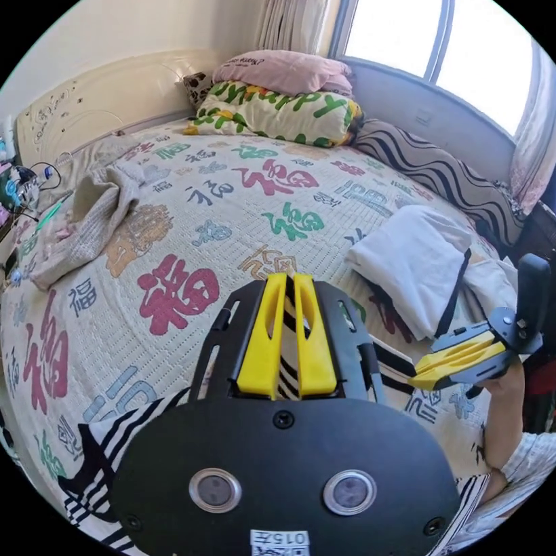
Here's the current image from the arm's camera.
Tell me which of the point at (x=243, y=209) and the point at (x=209, y=110) sits nearer to the lens. point at (x=243, y=209)
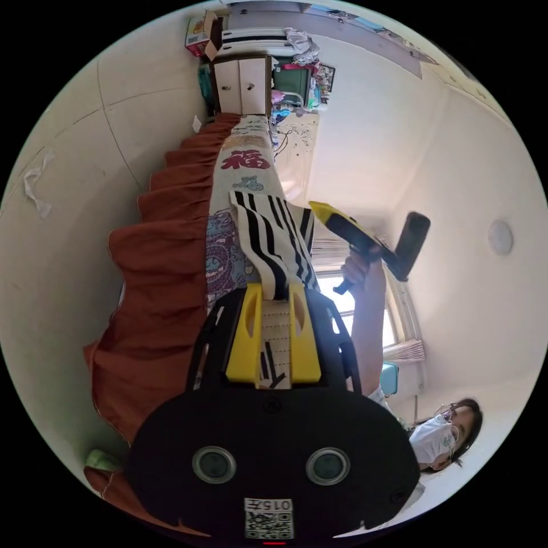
Tell me which of the point at (x=171, y=334) and the point at (x=310, y=222) sits nearer to the lens. point at (x=171, y=334)
